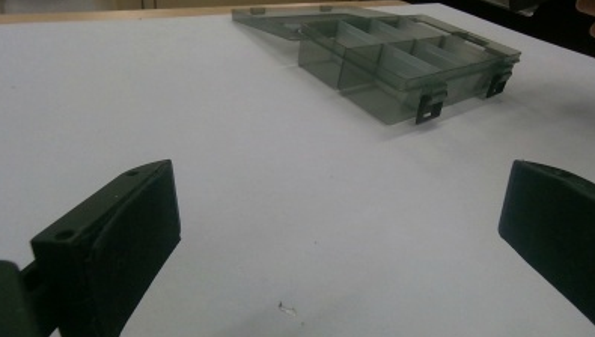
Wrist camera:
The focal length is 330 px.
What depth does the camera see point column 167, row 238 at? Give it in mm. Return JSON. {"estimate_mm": 86}
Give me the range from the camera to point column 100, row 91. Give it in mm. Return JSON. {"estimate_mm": 245}
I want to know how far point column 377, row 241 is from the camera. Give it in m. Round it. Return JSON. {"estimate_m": 0.17}
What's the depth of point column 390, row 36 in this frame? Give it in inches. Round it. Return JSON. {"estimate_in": 13}
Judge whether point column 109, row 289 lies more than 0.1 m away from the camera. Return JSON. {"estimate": false}
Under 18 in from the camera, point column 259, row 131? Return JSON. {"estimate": true}
